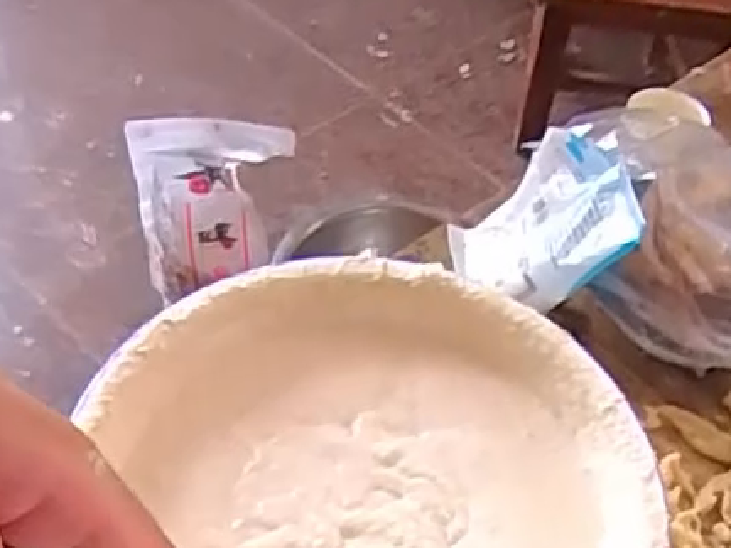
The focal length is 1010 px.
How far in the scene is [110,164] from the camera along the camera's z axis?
147.6cm

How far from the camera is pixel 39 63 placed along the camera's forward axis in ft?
5.799

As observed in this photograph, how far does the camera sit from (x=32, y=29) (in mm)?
1773

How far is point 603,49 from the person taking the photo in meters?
1.649

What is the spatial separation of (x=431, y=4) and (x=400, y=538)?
1422 mm

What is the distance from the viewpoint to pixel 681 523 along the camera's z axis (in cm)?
58.3

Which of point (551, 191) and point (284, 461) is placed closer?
point (284, 461)

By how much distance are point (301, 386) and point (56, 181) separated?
102.4cm

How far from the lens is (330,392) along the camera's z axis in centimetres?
58.7

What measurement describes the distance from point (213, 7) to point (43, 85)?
0.998 feet

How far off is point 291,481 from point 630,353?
0.297m

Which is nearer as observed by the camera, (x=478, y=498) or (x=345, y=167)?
(x=478, y=498)

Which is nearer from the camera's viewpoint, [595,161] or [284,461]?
[284,461]

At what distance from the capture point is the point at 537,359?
580 millimetres

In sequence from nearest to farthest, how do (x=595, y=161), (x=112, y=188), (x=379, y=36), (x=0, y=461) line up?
(x=0, y=461), (x=595, y=161), (x=112, y=188), (x=379, y=36)

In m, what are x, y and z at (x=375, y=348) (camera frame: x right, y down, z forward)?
(0.006, 0.045, 0.608)

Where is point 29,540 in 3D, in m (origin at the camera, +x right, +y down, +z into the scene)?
(-0.074, 0.059, 0.223)

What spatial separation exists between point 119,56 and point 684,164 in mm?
1303

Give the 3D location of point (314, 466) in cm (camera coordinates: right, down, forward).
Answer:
(-2.8, 10.6, 55.2)

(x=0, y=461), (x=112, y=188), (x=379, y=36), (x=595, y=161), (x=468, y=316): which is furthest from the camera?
(x=379, y=36)

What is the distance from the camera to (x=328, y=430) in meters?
0.566

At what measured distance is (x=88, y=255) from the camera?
1.460 meters

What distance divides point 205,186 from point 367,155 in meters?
0.418
